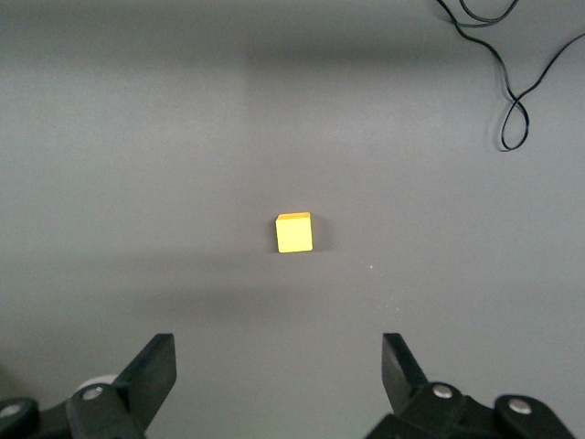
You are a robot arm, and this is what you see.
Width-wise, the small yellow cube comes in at five centimetres.
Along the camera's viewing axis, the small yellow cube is fifty-three centimetres out.
